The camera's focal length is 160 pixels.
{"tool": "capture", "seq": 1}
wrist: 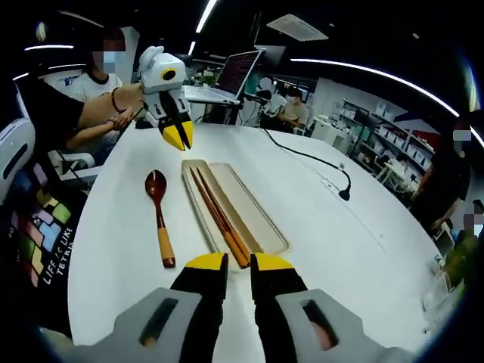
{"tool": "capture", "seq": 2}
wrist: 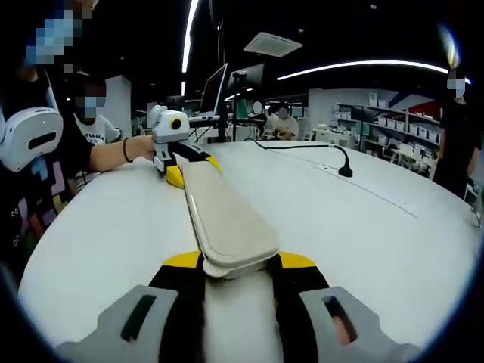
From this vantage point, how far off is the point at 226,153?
Around 49.4 centimeters.
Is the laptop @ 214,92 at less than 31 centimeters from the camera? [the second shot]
No
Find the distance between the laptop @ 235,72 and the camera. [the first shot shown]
I'd estimate 61.6 centimeters.
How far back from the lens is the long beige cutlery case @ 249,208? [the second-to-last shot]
I'd say 27.5 centimeters.
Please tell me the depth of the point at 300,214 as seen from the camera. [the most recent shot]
Looks like 18.4 centimeters.
